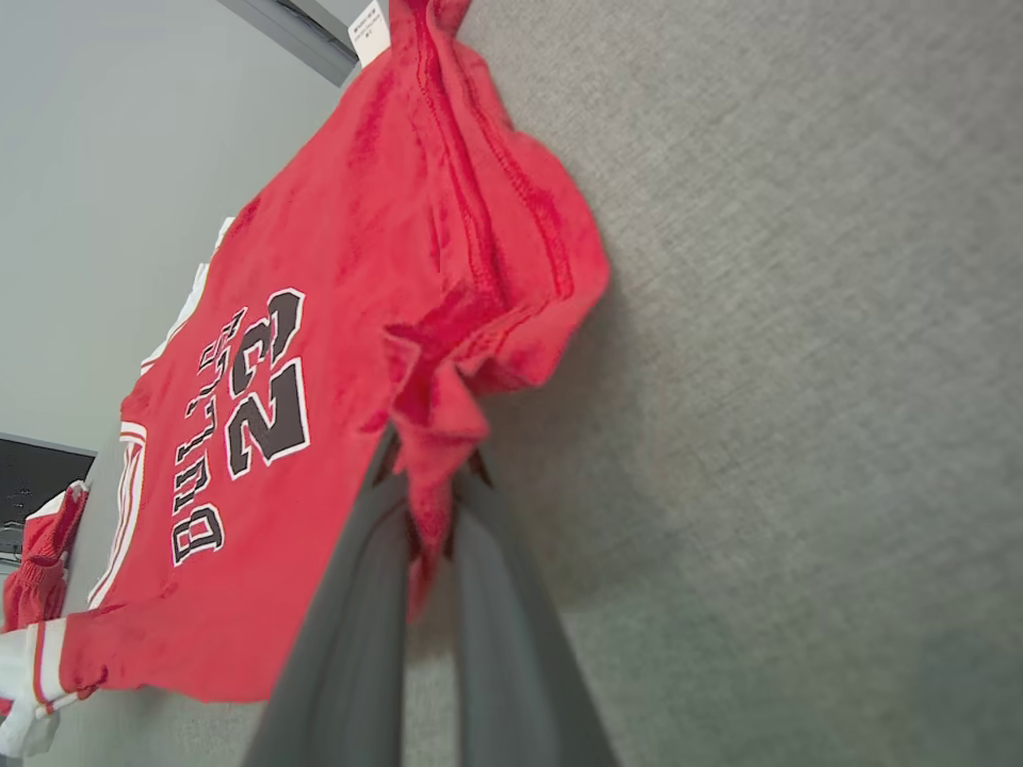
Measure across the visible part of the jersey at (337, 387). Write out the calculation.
Physical size ≈ 27.6 cm
Edges: (161, 687), (502, 108)
Apparent size = √((502 - 161)² + (687 - 108)²) = 672 px
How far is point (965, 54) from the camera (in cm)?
9.5
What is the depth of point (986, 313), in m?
0.086
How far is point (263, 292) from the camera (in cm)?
29.1
